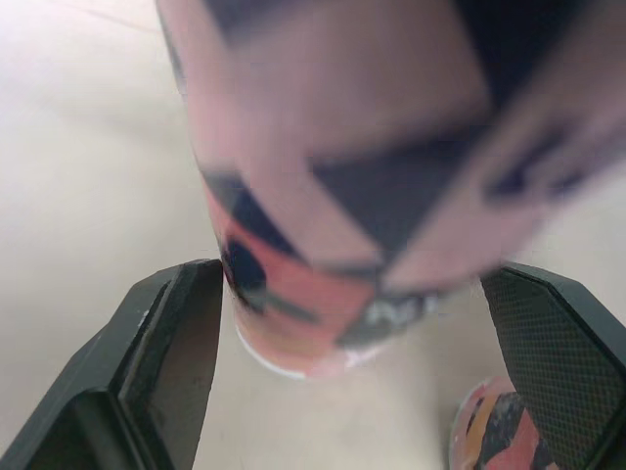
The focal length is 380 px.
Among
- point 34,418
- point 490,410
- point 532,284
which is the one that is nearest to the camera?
point 34,418

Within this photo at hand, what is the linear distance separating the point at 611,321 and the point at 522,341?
0.058 feet

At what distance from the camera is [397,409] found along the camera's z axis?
13.5 cm

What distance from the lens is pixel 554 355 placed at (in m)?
0.071

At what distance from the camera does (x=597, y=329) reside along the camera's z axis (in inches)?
2.54

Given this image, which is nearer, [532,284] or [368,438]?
[532,284]

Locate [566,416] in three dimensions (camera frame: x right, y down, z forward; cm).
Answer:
(4.6, 3.3, 6.9)

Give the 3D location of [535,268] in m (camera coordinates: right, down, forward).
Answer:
(0.050, 0.008, 0.086)

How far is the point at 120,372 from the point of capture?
0.057 m

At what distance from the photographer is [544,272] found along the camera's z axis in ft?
0.272

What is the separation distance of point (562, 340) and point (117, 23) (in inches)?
9.87

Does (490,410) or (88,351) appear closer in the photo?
(88,351)

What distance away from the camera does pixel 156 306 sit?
0.067 m

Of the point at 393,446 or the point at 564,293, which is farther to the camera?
the point at 393,446

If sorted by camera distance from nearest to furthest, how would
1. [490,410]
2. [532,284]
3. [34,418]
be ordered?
[34,418] → [532,284] → [490,410]

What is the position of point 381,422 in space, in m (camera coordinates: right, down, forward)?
(0.023, 0.066, 0.133)

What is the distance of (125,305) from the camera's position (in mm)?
68

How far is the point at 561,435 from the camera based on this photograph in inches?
2.74

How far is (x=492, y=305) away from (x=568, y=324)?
26 millimetres

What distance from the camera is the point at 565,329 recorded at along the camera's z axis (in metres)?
0.069

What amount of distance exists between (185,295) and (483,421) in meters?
0.111

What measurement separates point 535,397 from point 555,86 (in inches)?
2.47
